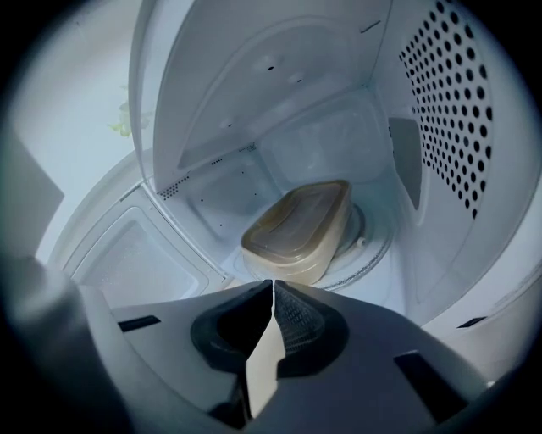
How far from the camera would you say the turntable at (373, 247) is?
12.1 centimetres.
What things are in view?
A microwave, a lidded container, a glass turntable and a gripper.
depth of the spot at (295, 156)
29.2 centimetres.
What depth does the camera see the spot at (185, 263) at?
19.9 centimetres.
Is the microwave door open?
Yes, it's open.
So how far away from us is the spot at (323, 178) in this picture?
28.9 centimetres.
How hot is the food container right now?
The photo can't show how hot it is.
